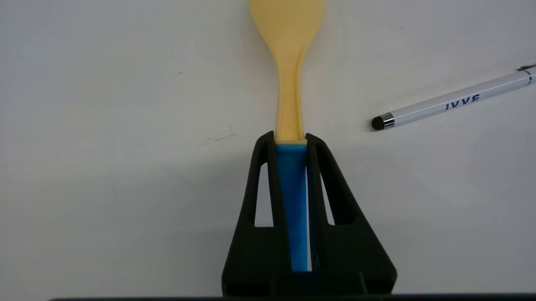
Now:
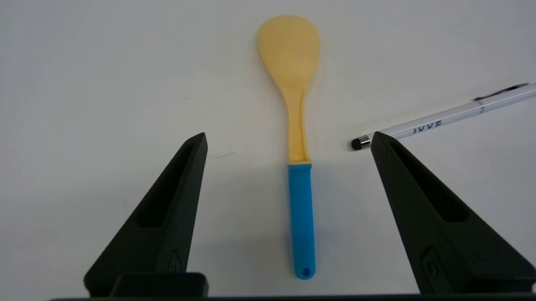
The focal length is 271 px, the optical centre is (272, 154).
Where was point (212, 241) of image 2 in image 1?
[211, 235]
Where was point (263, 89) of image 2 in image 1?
[268, 60]
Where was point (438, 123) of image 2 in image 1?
[475, 97]
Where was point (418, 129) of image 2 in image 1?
[451, 105]
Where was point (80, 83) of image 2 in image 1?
[56, 56]
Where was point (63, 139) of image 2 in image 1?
[39, 120]
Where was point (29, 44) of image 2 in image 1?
out of view
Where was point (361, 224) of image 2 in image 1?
[382, 216]
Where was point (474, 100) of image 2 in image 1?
[519, 70]
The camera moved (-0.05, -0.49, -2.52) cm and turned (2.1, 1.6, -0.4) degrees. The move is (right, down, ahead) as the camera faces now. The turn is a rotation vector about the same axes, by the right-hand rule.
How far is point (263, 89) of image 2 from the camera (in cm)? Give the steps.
Same point in image 1: (268, 60)
Lens distortion: small
Corrected for the turn = (268, 60) rotated by (-2.1, -1.6, 0.4) degrees = (261, 71)
Disparity in y = 71 - 89 = -18 px
Pixels from centre = 71 - 154 = -83 px
Depth = (focal length * move down - pixels from centre * move ahead) / disparity = (271 * (-0.49) - (-83) * (-2.52)) / (-18) = (-132.79 - 209.16) / (-18) = -341.95 / (-18) = 19.0 cm
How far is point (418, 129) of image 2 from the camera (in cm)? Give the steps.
Same point in image 1: (451, 105)
Lens distortion: small
Corrected for the turn = (451, 105) rotated by (-2.1, -1.6, 0.4) degrees = (440, 117)
Disparity in x = 440 - 418 = 22 px
Pixels from centre = 440 - 272 = 168 px
Depth = (focal length * move right - pixels from centre * move ahead) / disparity = (271 * (-0.05) - 168 * (-2.52)) / 22 = (-13.55 - (-423.36)) / 22 = 409.81 / 22 = 18.6 cm
